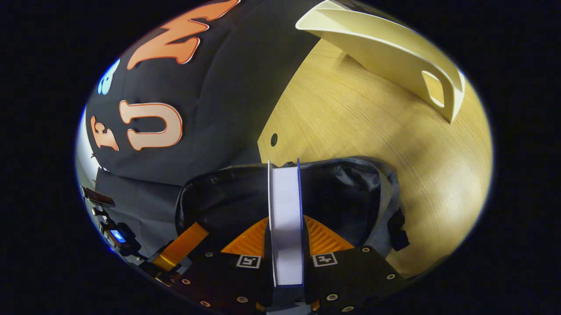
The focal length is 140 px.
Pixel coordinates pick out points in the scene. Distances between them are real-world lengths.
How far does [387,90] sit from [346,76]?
12.4cm

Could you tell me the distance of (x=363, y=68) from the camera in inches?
7.96

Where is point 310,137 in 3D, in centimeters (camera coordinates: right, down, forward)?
(8.1, -7.6, 38.1)

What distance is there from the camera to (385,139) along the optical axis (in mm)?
189

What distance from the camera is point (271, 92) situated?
50.5 centimetres

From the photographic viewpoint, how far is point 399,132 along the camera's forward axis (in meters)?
0.161

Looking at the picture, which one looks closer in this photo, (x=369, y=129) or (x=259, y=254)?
(x=259, y=254)

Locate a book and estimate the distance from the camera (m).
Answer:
(285, 210), 0.143 m

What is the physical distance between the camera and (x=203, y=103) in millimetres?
418

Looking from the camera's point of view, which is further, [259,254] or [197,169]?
[197,169]

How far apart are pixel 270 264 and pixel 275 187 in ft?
0.335

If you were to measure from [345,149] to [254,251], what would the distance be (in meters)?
0.271

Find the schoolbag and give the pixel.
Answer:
(333, 197)

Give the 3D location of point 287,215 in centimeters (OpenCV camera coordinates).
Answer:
(0.6, 6.6, 13.8)

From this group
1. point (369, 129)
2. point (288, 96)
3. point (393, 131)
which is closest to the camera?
point (393, 131)

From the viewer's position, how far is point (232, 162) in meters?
0.818

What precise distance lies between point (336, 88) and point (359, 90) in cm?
7.2

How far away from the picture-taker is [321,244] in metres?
0.085

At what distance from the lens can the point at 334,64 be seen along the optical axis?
0.908 ft
